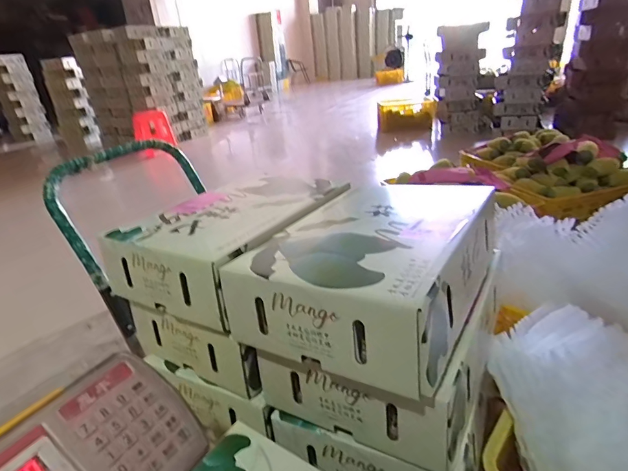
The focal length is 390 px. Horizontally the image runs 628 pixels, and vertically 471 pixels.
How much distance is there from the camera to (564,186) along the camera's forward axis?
1.412 m

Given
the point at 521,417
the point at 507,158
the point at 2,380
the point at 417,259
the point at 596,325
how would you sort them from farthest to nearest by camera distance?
the point at 507,158, the point at 2,380, the point at 596,325, the point at 521,417, the point at 417,259

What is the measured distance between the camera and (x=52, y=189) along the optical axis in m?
0.742

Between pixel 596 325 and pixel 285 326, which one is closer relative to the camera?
pixel 285 326

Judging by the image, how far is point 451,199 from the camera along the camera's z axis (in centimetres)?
76.0

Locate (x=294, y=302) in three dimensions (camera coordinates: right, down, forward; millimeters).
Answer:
(-24, 82, 472)

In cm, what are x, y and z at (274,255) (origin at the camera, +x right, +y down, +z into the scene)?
(-5.6, 2.9, 54.4)

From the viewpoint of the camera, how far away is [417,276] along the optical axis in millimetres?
436

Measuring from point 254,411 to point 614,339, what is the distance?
65.3cm

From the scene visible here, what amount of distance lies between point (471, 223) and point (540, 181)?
1161 mm

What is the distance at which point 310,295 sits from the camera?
1.491ft

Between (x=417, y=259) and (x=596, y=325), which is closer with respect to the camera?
(x=417, y=259)

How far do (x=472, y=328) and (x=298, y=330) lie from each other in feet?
0.858

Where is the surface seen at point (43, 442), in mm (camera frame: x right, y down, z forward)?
(-274, 210, 391)

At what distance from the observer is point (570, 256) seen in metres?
0.924

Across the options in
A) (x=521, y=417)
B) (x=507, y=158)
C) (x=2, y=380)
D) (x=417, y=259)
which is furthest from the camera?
(x=507, y=158)

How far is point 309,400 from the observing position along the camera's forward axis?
1.806 ft

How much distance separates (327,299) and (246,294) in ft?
0.415

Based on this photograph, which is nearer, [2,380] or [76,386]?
[76,386]

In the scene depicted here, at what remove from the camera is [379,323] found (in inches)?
16.33

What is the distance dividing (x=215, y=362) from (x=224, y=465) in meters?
0.229

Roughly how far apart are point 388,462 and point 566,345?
342 mm

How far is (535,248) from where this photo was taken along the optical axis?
3.122ft
